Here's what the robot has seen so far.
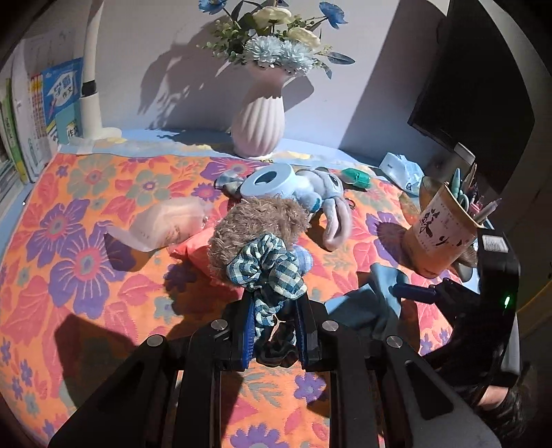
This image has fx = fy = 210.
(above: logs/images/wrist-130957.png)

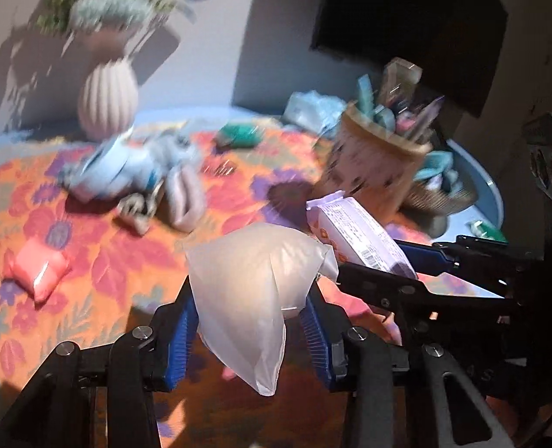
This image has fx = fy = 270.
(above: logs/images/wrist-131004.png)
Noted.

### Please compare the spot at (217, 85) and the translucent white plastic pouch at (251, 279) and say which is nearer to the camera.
The translucent white plastic pouch at (251, 279), by the look of it.

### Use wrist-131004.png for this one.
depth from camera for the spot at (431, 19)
I'd say 426 millimetres.

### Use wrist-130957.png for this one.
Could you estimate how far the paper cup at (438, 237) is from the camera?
Roughly 225 millimetres.

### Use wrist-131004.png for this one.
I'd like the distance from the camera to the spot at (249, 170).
Maybe 330 millimetres.

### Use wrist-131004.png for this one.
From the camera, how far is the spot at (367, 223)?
The depth is 166 millimetres.

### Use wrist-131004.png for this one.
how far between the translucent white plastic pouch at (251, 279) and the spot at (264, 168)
About 257 millimetres, straight-line.

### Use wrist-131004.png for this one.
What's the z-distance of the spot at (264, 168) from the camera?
It's 341 millimetres away.

